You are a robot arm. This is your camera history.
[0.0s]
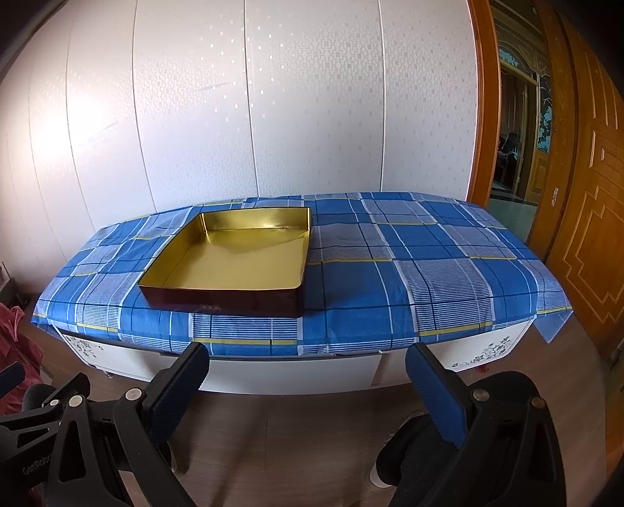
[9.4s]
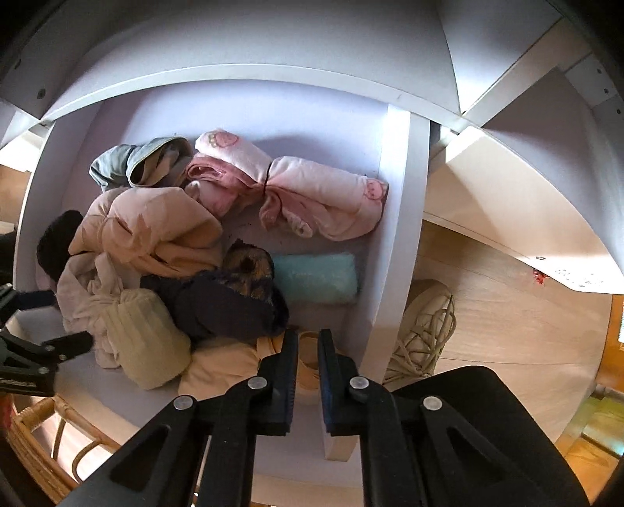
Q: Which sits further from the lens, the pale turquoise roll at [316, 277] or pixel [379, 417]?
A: It's the pale turquoise roll at [316, 277].
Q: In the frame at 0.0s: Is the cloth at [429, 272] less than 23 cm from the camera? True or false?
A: False.
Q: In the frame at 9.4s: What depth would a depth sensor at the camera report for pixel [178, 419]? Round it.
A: Approximately 6 cm.
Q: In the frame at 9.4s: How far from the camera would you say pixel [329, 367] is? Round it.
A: Looks like 9 cm.
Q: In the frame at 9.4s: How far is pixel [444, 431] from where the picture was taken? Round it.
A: Looks like 5 cm.
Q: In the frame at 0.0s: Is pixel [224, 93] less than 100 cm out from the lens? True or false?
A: True.
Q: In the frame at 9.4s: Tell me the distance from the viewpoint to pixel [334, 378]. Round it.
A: I'd say 9 cm.
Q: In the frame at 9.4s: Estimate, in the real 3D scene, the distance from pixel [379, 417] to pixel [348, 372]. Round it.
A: Best guess: 3 cm.
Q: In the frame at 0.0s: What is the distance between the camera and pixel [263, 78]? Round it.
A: Roughly 50 cm.
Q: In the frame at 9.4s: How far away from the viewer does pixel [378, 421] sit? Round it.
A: 6 cm.
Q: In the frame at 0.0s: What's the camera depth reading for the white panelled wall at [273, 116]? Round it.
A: Close to 57 cm.
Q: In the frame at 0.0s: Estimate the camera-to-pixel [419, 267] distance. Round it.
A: Depth: 39 cm.
